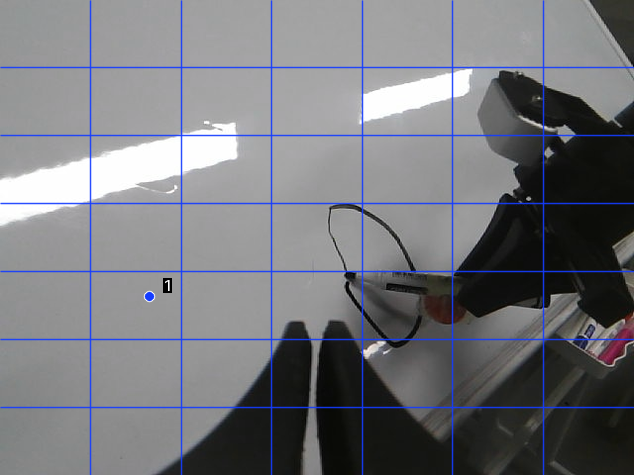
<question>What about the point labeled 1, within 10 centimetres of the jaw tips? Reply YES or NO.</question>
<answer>NO</answer>
